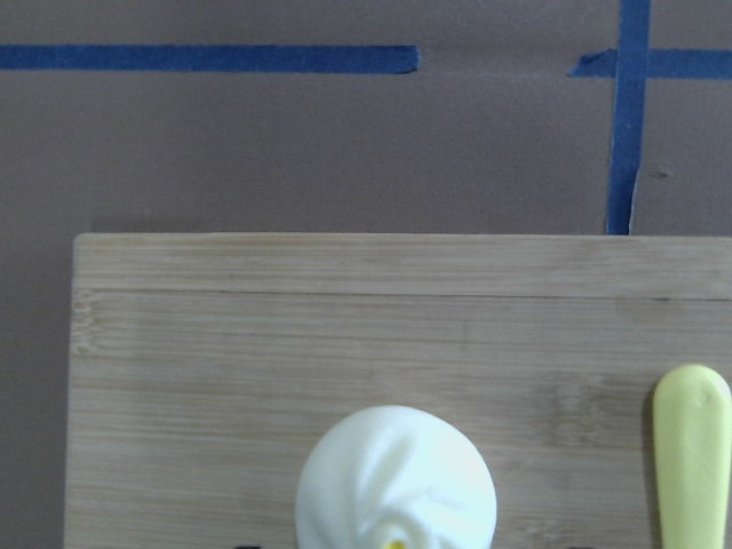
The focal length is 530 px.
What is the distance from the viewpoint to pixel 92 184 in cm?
19.8

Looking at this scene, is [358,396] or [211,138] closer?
[358,396]

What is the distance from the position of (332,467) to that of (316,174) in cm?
9.9

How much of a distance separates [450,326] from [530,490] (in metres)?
0.055

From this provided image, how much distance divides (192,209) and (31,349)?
0.267ft

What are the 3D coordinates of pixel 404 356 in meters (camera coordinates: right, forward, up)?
(0.012, 0.167, -0.026)

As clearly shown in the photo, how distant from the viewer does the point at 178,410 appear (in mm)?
174

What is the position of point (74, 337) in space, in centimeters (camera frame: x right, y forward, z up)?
(-9.9, 17.8, -2.2)

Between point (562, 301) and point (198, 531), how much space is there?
13.7 cm

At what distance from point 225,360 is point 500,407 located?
0.089 m

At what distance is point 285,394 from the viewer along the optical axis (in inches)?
6.70

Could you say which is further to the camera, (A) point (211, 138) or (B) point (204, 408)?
(A) point (211, 138)

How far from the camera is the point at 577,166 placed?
179 millimetres

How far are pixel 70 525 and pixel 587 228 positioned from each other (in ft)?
0.657

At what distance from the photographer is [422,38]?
0.609ft

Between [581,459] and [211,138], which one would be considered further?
[211,138]

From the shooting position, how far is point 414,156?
0.608 feet

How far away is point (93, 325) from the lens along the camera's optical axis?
0.178m

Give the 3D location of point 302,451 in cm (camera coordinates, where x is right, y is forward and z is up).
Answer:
(-2.1, 16.9, -5.7)

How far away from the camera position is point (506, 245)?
0.165 m

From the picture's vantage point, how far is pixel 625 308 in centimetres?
16.0
